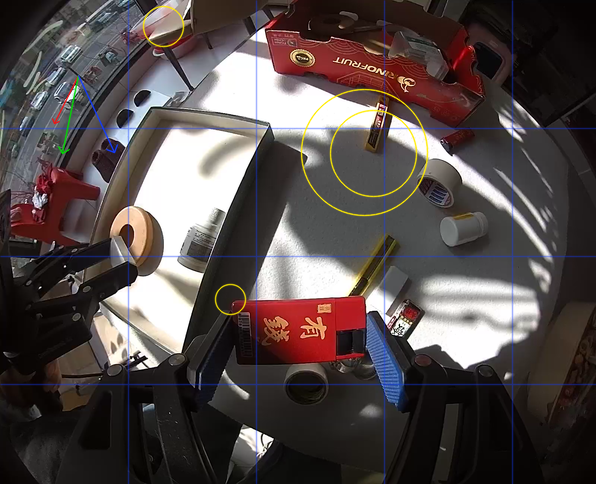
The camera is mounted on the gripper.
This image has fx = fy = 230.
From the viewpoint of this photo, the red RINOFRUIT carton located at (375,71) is 21 centimeters away.
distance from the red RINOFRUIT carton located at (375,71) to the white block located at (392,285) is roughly 27 centimeters
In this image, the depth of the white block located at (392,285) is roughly 24 centimeters.
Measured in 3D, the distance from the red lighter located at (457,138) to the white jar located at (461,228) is 15 centimeters.
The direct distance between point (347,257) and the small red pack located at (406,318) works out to 10 centimeters.
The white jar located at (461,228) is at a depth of 21 centimeters.
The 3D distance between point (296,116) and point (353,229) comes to 17 centimeters.
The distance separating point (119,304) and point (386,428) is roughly 41 centimeters.
